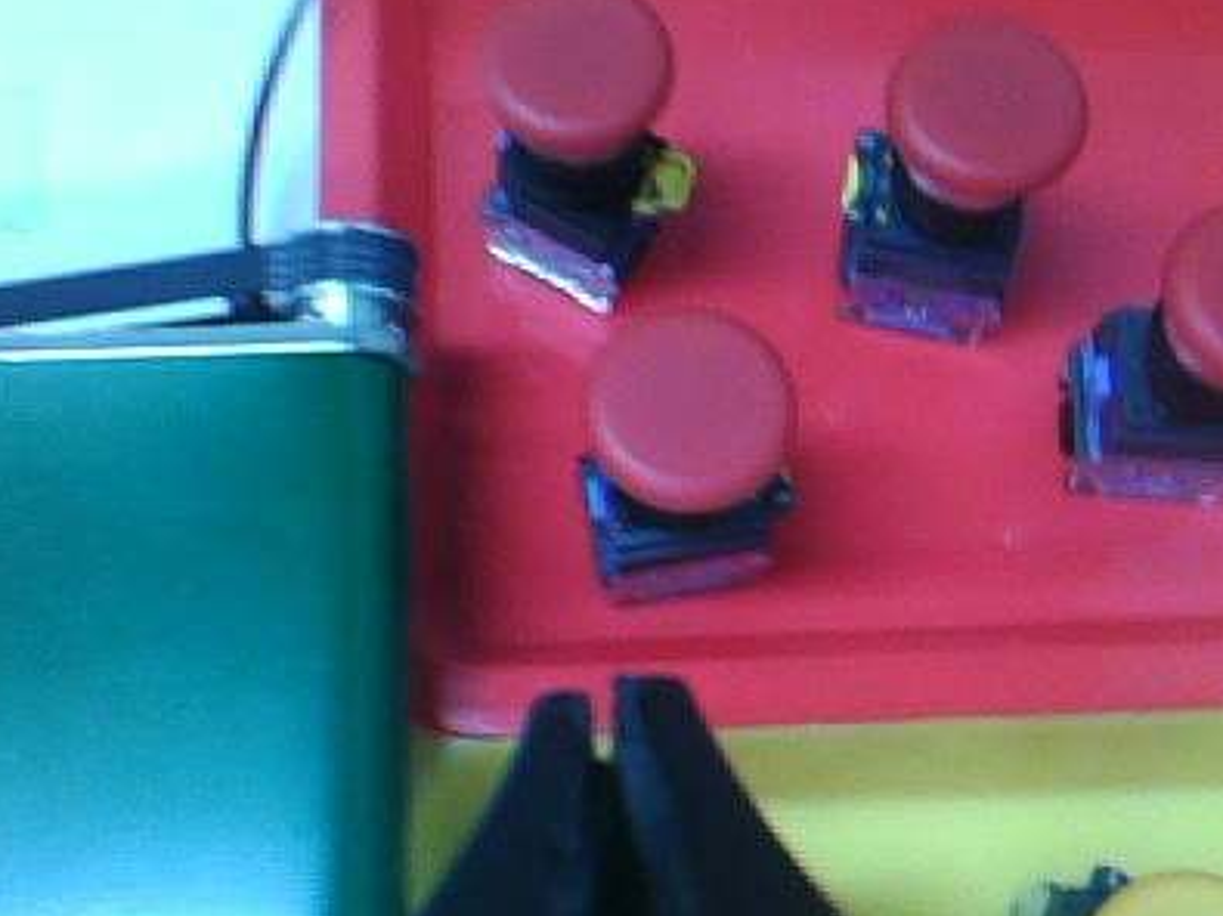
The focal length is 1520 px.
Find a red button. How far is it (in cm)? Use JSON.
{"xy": [692, 394], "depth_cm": 26.6}
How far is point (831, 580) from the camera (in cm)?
33.2
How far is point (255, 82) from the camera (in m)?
0.378
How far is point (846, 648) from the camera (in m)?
0.305
